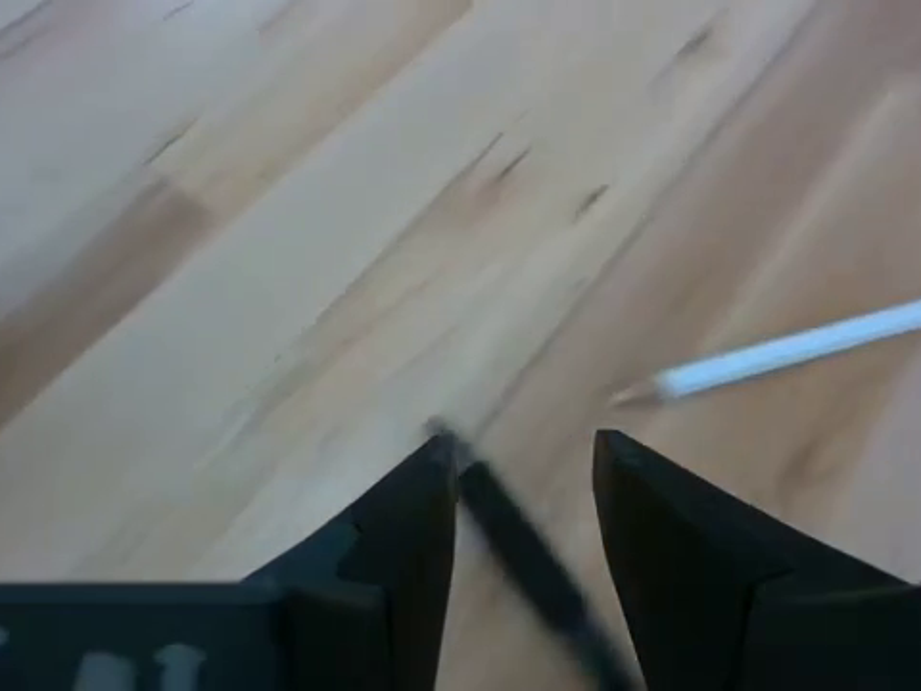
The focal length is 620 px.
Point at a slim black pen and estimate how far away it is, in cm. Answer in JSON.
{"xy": [515, 557], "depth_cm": 13.8}
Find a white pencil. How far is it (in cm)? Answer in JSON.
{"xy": [860, 331], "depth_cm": 16.0}
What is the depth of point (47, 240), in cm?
18.7
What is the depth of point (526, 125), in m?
0.198
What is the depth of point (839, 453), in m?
0.151
